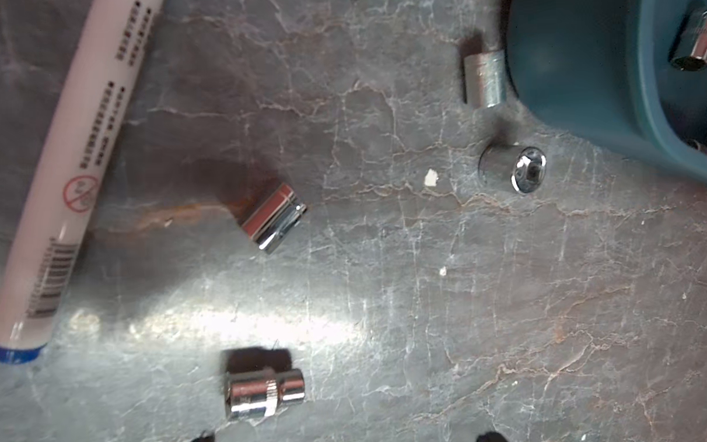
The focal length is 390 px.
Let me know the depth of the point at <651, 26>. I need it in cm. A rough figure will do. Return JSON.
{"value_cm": 11}
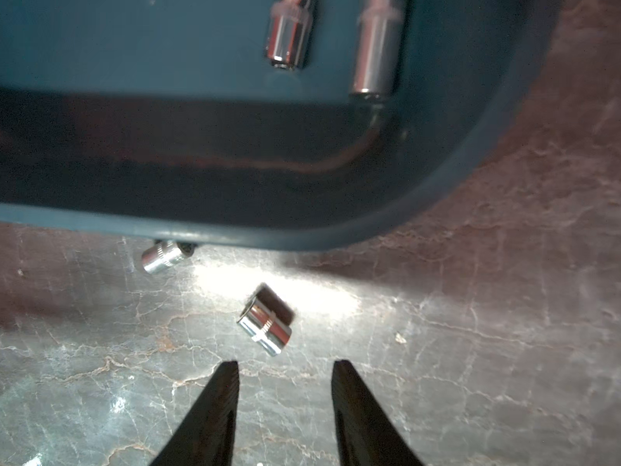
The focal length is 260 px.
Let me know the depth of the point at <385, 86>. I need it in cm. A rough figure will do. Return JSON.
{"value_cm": 10}
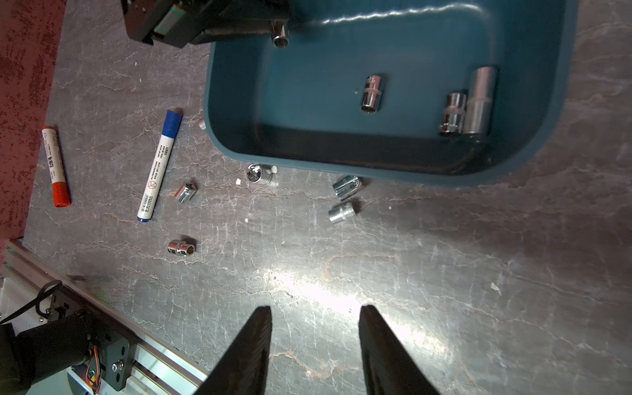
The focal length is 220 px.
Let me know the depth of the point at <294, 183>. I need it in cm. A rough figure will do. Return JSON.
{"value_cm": 24}
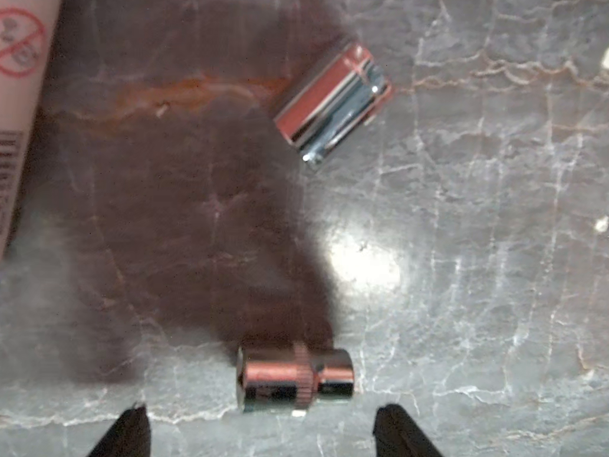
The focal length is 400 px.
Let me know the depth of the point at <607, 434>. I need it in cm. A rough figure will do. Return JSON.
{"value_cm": 16}
